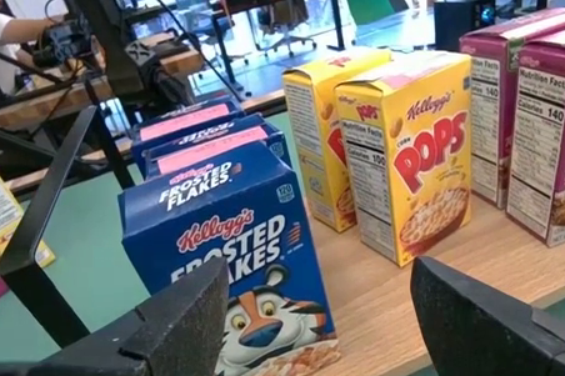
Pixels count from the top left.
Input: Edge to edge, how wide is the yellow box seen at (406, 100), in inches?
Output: 3.0 inches
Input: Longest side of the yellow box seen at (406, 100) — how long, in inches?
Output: 4.8 inches
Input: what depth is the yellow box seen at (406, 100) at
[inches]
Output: 8.4 inches
